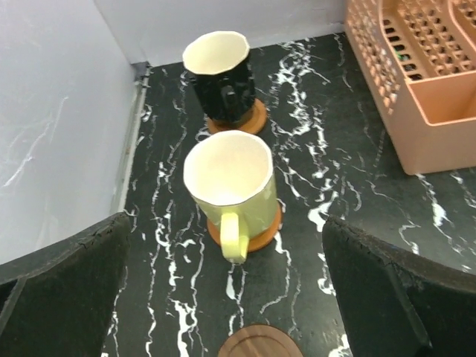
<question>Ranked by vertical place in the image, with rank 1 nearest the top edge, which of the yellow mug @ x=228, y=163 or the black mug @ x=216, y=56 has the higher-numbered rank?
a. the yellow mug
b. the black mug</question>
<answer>a</answer>
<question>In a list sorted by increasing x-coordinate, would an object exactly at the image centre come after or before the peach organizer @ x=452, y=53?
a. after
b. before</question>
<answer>b</answer>
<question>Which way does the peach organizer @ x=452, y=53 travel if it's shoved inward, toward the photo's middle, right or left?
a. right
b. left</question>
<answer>b</answer>
